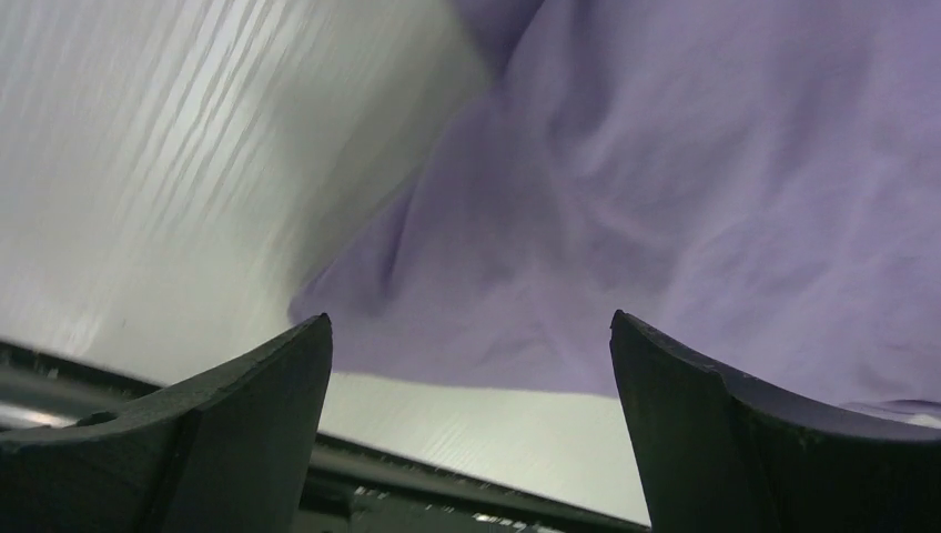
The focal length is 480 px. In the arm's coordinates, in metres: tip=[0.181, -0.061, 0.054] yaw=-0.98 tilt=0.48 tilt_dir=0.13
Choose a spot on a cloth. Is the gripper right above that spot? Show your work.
Cloth: pixel (684, 177)
Going straight down, the gripper lands at: (446, 265)
Gap right in the picture ≈ 0.098 m
Gap up in the picture ≈ 0.031 m
Picture right, in the arm's axes = (cos(yaw), sin(yaw)) = (cos(-0.98), sin(-0.98)) = (0.557, -0.830)
Picture up, in the arm's axes = (-sin(yaw), cos(yaw)) = (0.830, 0.557)
Move = gap right × picture right + gap up × picture up = 0.098 × (0.557, -0.830) + 0.031 × (0.830, 0.557) = (0.080, -0.064) m
Target = tip + move = (0.181, -0.061) + (0.080, -0.064) = (0.261, -0.125) m
Length of the move = √(0.080² + (-0.064)²) = 0.102 m
Lined up (within 0.02 m)? 0.102 ≥ 0.02, so no
